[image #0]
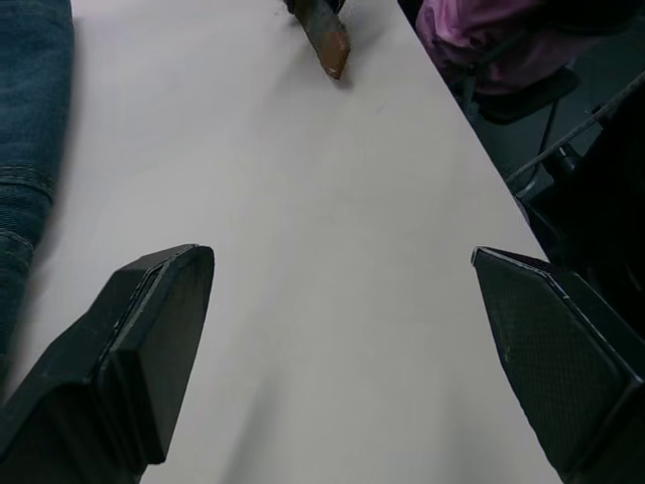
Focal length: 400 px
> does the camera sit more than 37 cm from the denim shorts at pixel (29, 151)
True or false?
false
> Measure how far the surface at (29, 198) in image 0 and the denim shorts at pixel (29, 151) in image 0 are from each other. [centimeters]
approx. 3.4 cm
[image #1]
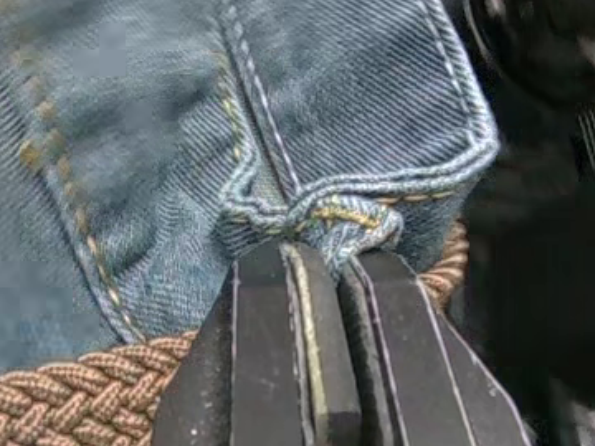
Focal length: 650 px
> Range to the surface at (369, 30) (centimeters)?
approx. 11.7 cm
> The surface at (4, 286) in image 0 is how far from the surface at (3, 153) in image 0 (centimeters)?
approx. 8.6 cm
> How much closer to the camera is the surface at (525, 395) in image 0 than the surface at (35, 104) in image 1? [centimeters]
3.3 cm
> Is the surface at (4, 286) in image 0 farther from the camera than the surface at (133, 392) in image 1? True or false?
true
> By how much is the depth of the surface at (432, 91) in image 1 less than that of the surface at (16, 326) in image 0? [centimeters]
7.9 cm
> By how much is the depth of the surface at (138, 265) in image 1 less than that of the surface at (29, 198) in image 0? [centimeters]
9.9 cm
